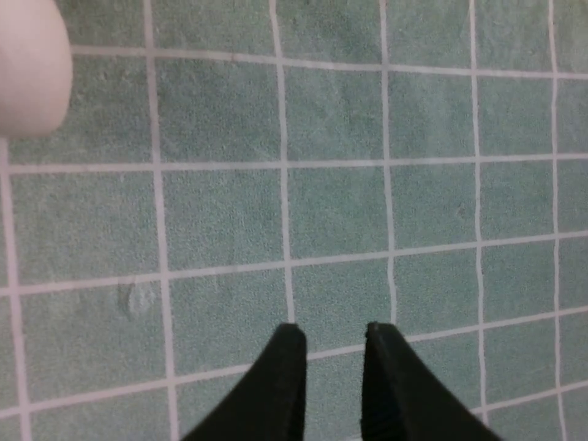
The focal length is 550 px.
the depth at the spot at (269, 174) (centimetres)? It's 22.0 centimetres away.
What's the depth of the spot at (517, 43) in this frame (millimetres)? Maybe 262 millimetres.
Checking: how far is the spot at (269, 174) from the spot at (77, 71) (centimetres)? Best guess: 7.6 centimetres.
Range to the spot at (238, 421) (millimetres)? Its depth is about 78 millimetres.
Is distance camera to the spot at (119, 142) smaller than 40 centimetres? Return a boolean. True
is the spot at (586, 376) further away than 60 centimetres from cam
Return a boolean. False
